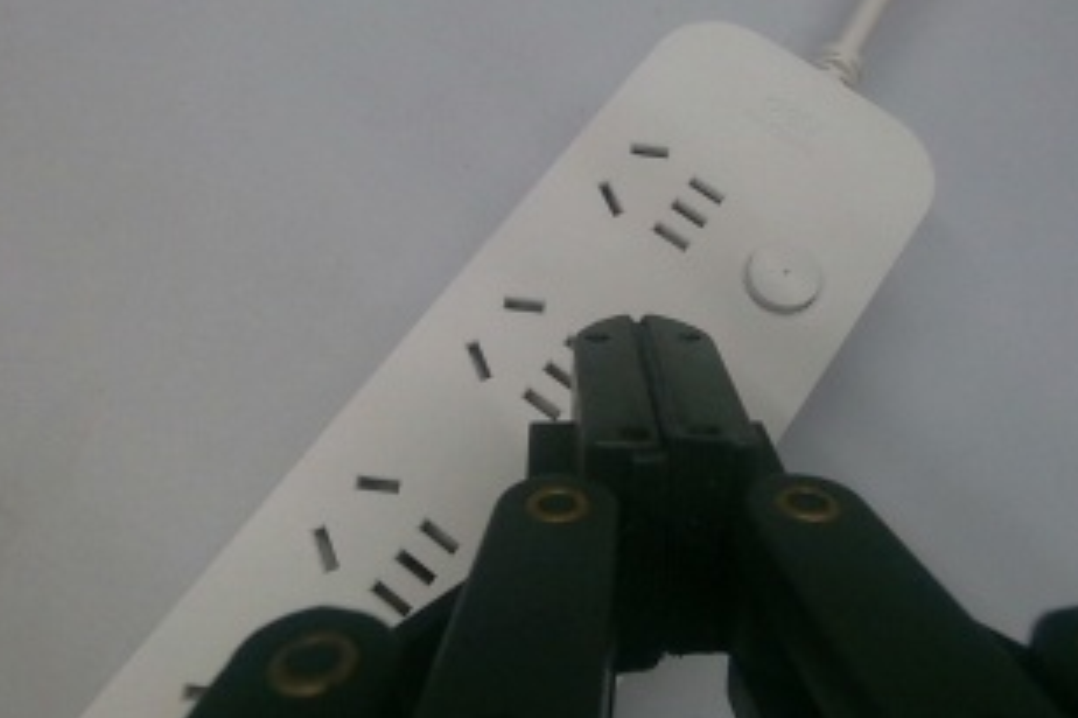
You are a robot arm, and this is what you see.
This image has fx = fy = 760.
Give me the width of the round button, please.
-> 1.4 centimetres
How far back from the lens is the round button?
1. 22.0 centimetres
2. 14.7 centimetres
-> 2. 14.7 centimetres
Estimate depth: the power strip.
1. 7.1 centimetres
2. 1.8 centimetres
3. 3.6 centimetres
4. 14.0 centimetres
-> 4. 14.0 centimetres
